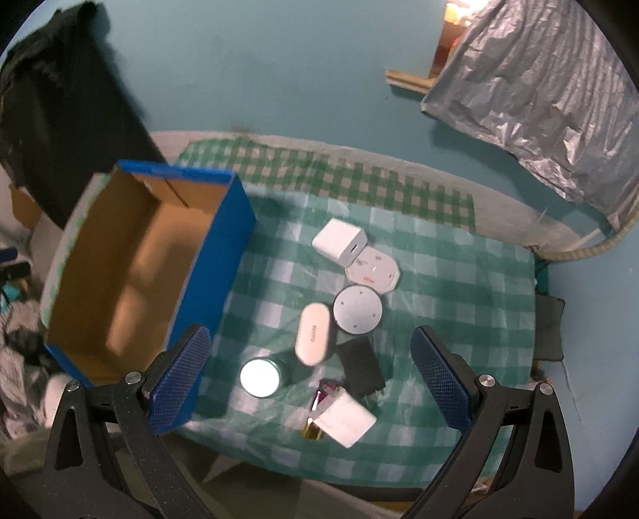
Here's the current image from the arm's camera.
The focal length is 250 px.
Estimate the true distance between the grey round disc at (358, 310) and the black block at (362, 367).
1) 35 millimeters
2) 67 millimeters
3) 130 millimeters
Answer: 2
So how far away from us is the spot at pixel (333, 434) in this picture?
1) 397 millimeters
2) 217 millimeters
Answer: 2
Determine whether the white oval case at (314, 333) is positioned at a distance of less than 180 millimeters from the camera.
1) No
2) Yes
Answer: 1
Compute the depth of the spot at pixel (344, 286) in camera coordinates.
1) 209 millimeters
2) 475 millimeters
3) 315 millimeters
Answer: 3
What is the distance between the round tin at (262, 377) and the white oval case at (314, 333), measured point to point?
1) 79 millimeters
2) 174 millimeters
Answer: 1
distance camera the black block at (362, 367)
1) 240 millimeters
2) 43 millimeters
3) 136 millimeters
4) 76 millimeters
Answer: 1
